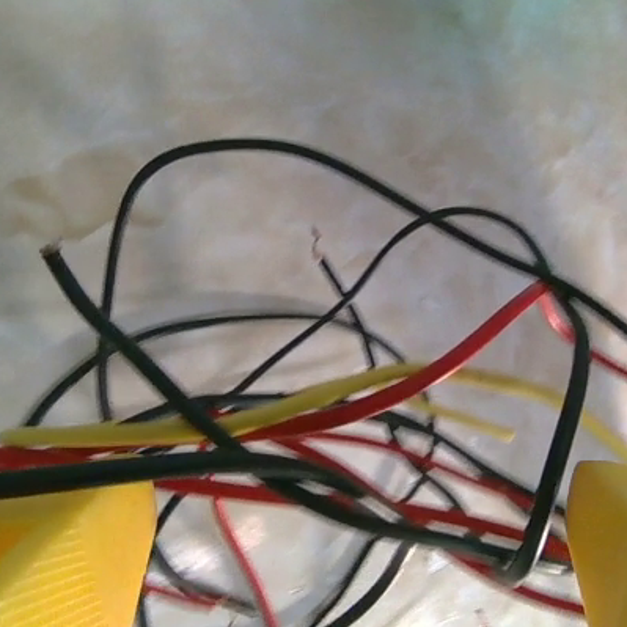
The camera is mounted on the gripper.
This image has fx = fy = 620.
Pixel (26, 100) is 0.0 cm above the tabletop.
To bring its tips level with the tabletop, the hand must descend 12.1 cm.
